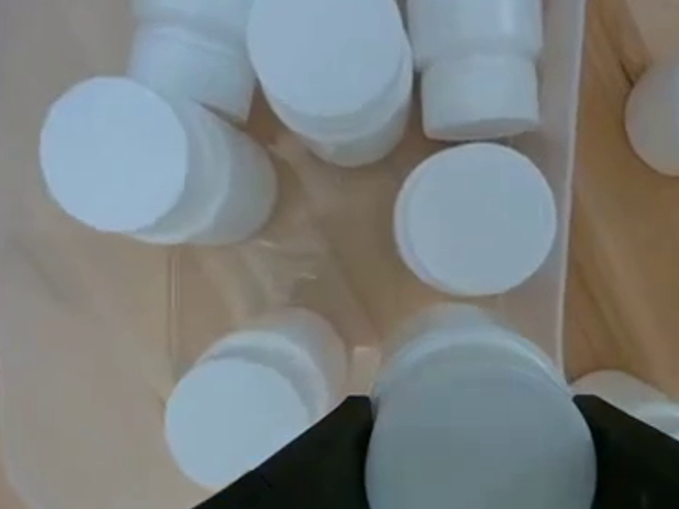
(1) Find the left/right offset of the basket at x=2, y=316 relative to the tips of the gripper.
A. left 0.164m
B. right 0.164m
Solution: A.
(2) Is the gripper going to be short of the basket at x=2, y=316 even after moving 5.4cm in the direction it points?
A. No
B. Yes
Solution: B.
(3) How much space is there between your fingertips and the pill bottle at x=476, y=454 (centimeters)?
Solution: 2.1cm
